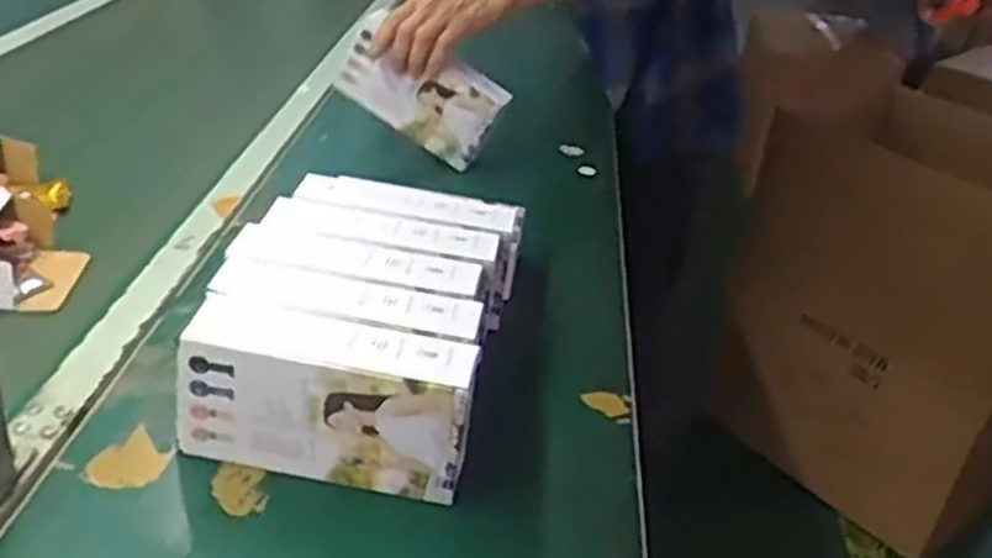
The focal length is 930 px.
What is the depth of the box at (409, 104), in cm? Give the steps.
Endpoints: (351, 46), (485, 137)
True size ≈ 19.2 cm
Size in pixels = √((485 - 351)² + (137 - 46)²) = 162 px
Depth = focal length · true size / size in pixels = 930 · 19.2 / 162 = 110.2 cm
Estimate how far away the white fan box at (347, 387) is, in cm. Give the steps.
Endpoints: (176, 366), (469, 423)
True size ≈ 20.0 cm
Size in pixels = √((469 - 176)² + (423 - 366)²) = 298 px
Depth = focal length · true size / size in pixels = 930 · 20.0 / 298 = 62.4 cm
